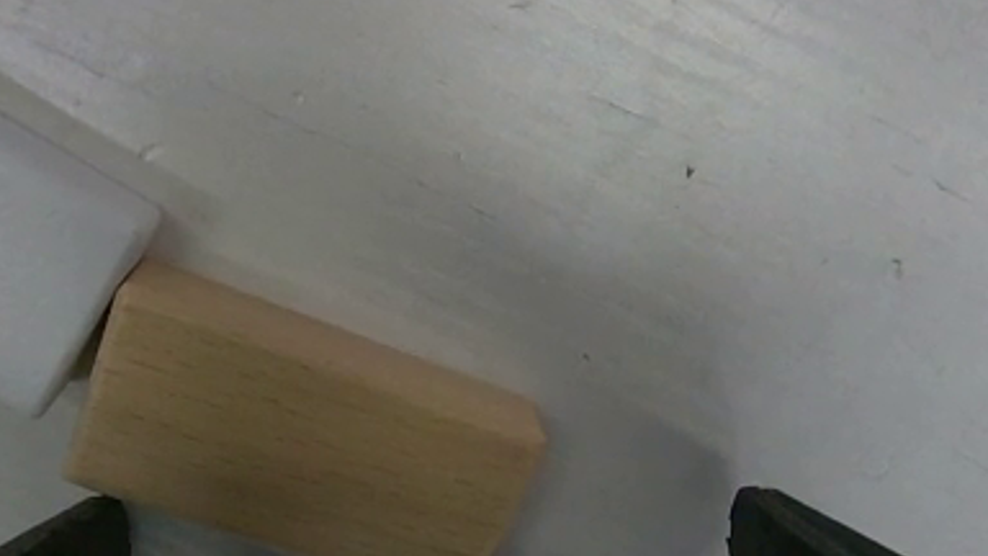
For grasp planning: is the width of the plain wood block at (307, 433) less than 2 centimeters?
no
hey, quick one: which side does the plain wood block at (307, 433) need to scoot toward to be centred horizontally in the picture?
right
